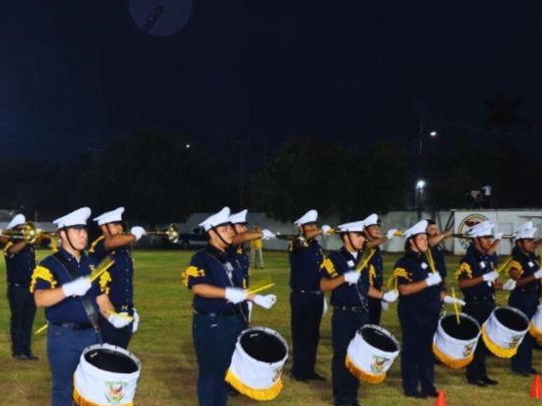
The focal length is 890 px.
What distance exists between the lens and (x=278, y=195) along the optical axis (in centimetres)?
7361

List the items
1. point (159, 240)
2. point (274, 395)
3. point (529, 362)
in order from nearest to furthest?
point (274, 395) → point (529, 362) → point (159, 240)

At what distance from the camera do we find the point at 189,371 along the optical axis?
1248 centimetres

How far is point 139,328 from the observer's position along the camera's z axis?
17092mm

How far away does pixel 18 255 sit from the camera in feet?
42.6

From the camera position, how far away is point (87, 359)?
7.04 meters

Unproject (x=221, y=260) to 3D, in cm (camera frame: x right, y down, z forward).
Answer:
(-48, 56, 865)

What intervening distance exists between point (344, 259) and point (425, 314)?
4.18 feet

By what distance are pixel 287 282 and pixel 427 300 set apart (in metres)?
20.1

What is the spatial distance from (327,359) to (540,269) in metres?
3.40

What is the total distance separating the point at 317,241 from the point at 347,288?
246 cm

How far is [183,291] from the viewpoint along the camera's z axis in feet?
86.6

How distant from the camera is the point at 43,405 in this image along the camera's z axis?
9828 mm

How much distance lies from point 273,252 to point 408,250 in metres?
53.3

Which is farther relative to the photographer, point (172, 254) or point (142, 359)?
point (172, 254)

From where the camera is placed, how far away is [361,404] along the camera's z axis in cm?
1019

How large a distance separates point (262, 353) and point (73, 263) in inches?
84.2

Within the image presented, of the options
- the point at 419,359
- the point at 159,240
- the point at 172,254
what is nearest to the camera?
the point at 419,359

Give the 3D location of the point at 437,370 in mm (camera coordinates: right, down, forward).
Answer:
(2343, 2387, 12854)

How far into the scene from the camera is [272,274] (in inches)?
1377

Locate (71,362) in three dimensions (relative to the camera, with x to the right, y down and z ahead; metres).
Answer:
(-1.63, 1.31, 7.12)

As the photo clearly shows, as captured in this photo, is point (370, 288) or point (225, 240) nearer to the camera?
point (225, 240)

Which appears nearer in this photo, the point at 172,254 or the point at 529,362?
the point at 529,362
